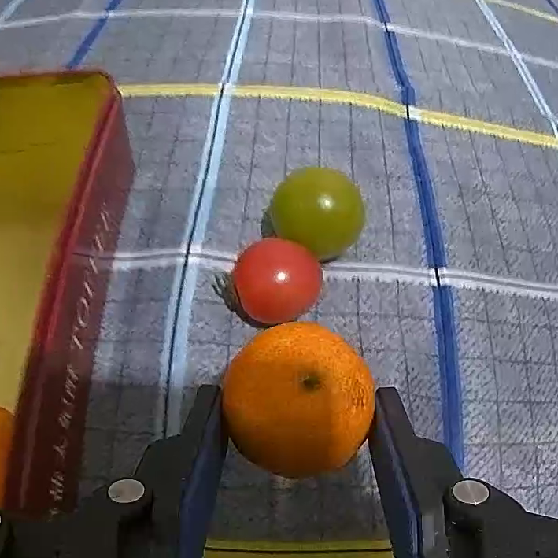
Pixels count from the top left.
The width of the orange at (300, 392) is 3.4 centimeters.
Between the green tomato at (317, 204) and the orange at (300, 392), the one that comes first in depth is the orange.
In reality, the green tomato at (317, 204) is 3.5 centimeters wide.
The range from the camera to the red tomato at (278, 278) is 16.2 centimeters.
